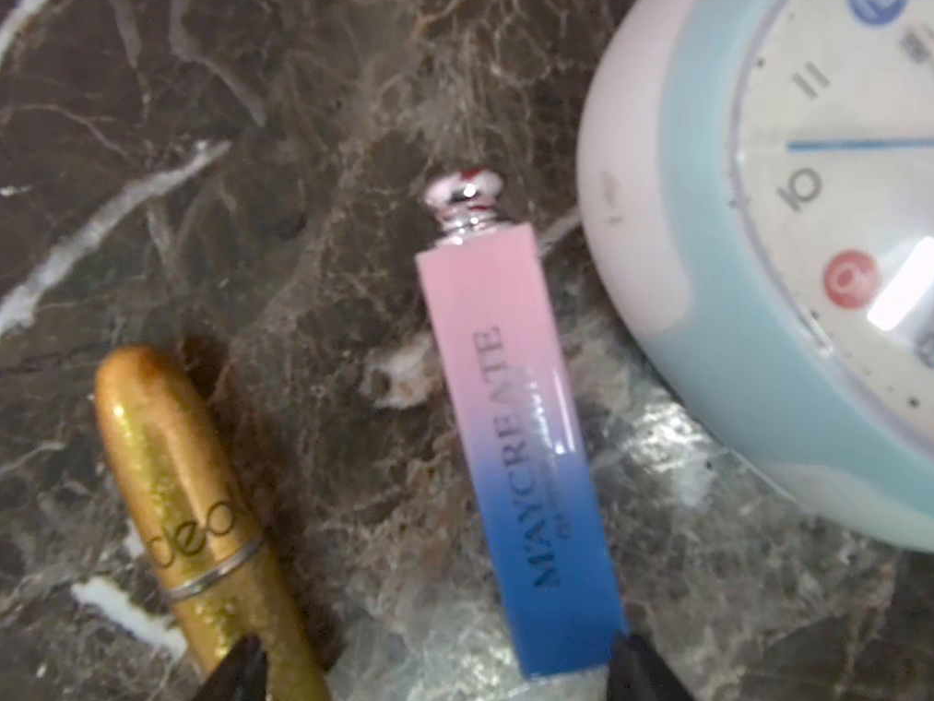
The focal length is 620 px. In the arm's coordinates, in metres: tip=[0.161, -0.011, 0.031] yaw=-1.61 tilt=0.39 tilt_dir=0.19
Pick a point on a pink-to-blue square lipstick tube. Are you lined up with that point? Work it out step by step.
Pink-to-blue square lipstick tube: at (517, 463)
Going straight down, the gripper lands at: (451, 533)
Error right in the image ≈ 0.012 m
Error up in the image ≈ 0.020 m
Image right, in the arm's axes = (cos(yaw), sin(yaw)) = (cos(-1.61), sin(-1.61)) = (-0.039, -0.999)
Image up, in the arm's axes = (-sin(yaw), cos(yaw)) = (0.999, -0.039)
Move = error right · image right + error up · image up = 0.012 · (-0.039, -0.999) + 0.020 · (0.999, -0.039) = (0.020, -0.013) m
Goal = tip + move = (0.161, -0.011) + (0.020, -0.013) = (0.181, -0.024) m
Distance to move = √(0.020² + (-0.013)²) = 0.024 m
Lined up (within 0.02 m)? 0.024 ≥ 0.02, so no
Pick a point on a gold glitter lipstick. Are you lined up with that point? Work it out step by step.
Gold glitter lipstick: at (199, 528)
Going straight down, the gripper lands at: (451, 533)
Error right in the image ≈ -0.043 m
Error up in the image ≈ 0.006 m
Image right, in the arm's axes = (cos(yaw), sin(yaw)) = (cos(-1.61), sin(-1.61)) = (-0.039, -0.999)
Image up, in the arm's axes = (-sin(yaw), cos(yaw)) = (0.999, -0.039)
Move = error right · image right + error up · image up = -0.043 · (-0.039, -0.999) + 0.006 · (0.999, -0.039) = (0.008, 0.043) m
Goal = tip + move = (0.161, -0.011) + (0.008, 0.043) = (0.169, 0.032) m
Distance to move = √(0.008² + 0.043²) = 0.044 m
Lined up (within 0.02 m)? 0.044 ≥ 0.02, so no
